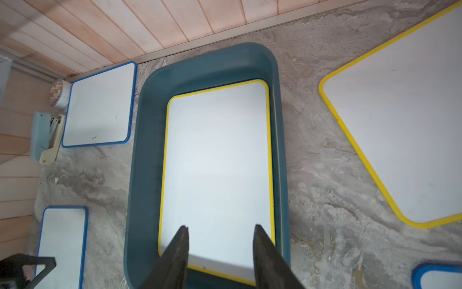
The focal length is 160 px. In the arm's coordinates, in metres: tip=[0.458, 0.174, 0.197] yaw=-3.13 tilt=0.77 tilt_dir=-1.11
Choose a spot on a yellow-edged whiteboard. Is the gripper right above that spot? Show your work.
Yellow-edged whiteboard: pixel (217, 162)
Going straight down, the gripper lands at: (222, 234)
Gap right in the picture ≈ -0.087 m
Gap up in the picture ≈ 0.060 m
Picture right, in the arm's axes = (cos(yaw), sin(yaw)) = (cos(-3.13), sin(-3.13)) = (-1.000, -0.012)
Picture up, in the arm's axes = (-sin(yaw), cos(yaw)) = (0.012, -1.000)
Move = gap right × picture right + gap up × picture up = -0.087 × (-1.000, -0.012) + 0.060 × (0.012, -1.000) = (0.088, -0.059) m
Goal = tip + move = (0.458, 0.174) + (0.088, -0.059) = (0.546, 0.115) m
Distance to move = √(0.088² + (-0.059)²) = 0.106 m
Lined up (within 0.02 m)? 0.106 ≥ 0.02, so no
